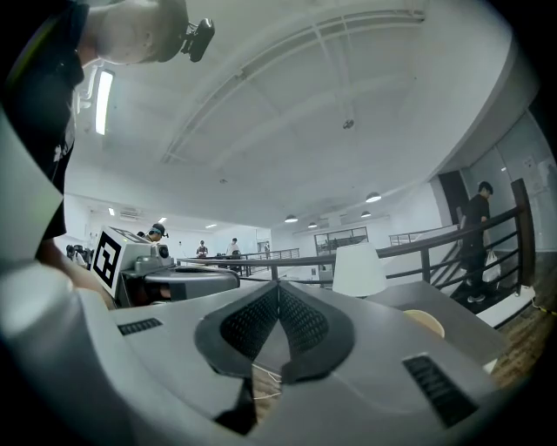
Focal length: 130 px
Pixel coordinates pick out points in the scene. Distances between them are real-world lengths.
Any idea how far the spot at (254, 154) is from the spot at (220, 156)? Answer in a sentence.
They're about 0.90 meters apart.
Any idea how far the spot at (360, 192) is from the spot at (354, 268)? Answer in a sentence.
They're about 5.92 meters apart.
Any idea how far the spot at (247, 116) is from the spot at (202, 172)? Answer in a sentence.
They're about 2.14 meters apart.
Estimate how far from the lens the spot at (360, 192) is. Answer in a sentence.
That's 5.17 meters.
